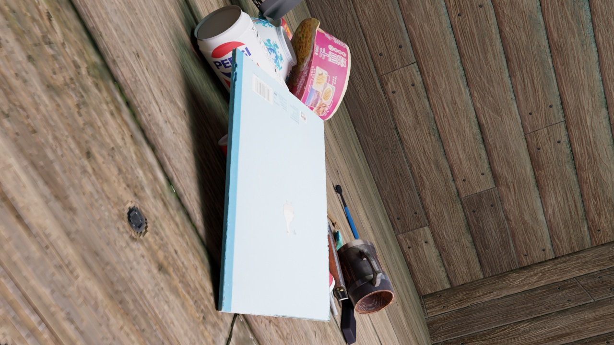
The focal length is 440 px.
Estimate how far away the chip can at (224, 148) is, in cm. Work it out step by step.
Opposite edges: (220, 138), (333, 288)
Real span across the view ≈ 21.5 cm
Span in pixels = √((333 − 220)² + (288 − 138)²) = 188 px
Depth = focal length × real span ÷ span in pixels = 440 × 21.5 ÷ 188 = 50.3 cm
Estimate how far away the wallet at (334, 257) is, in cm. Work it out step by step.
Opposite edges: (328, 224), (344, 299)
Real span across the view ≈ 13.3 cm
Span in pixels = √((344 − 328)² + (299 − 224)²) = 77 px
Depth = focal length × real span ÷ span in pixels = 440 × 13.3 ÷ 77 = 76.0 cm
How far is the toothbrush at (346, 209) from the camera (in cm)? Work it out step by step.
Opposite edges: (336, 184), (358, 239)
Real span across the view ≈ 15.7 cm
Span in pixels = √((358 − 336)² + (239 − 184)²) = 59 px
Depth = focal length × real span ÷ span in pixels = 440 × 15.7 ÷ 59 = 117.1 cm
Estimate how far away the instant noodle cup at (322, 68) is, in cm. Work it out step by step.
Opposite edges: (318, 20), (319, 116)
Real span across the view ≈ 16.5 cm
Span in pixels = √((319 − 318)² + (116 − 20)²) = 96 px
Depth = focal length × real span ÷ span in pixels = 440 × 16.5 ÷ 96 = 75.6 cm
